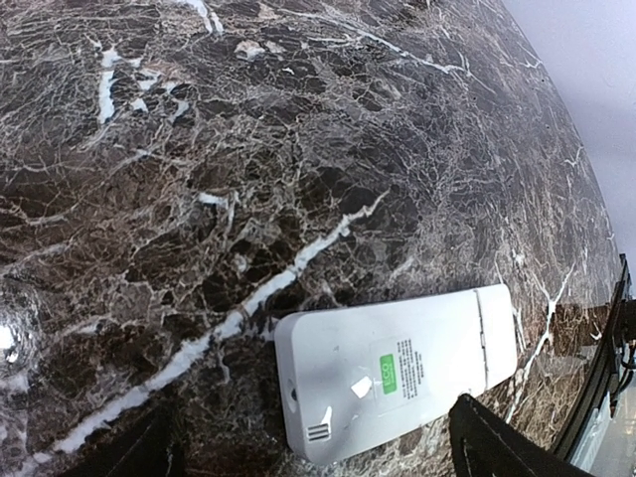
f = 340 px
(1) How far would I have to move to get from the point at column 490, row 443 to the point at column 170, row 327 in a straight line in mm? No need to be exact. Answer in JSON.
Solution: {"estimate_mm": 101}
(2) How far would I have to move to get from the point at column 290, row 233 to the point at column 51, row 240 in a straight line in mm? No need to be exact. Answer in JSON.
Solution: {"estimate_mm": 89}
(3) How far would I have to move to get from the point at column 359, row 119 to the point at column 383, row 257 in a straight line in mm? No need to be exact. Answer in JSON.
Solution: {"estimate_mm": 73}
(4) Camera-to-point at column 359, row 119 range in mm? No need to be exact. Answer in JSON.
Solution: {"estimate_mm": 169}
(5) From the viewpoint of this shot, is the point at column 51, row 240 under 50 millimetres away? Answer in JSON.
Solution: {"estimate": false}
